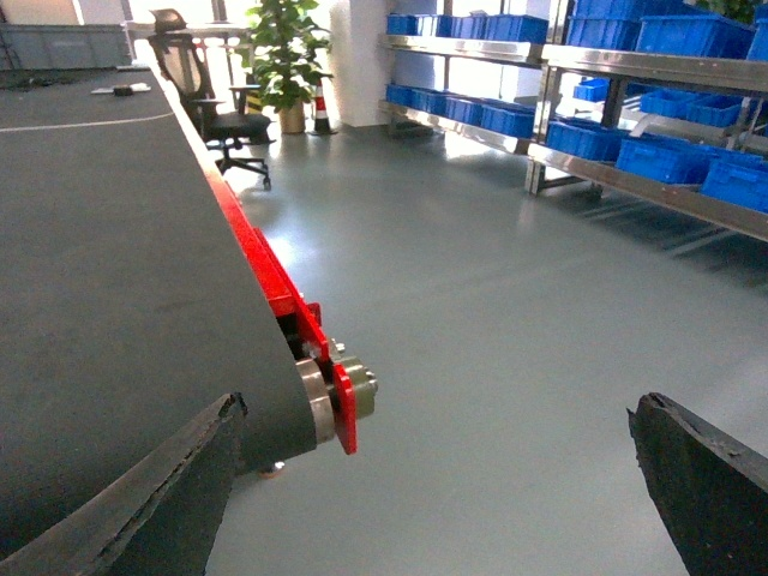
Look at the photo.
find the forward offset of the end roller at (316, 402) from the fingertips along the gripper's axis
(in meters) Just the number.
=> 0.262
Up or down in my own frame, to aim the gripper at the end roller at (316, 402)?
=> down
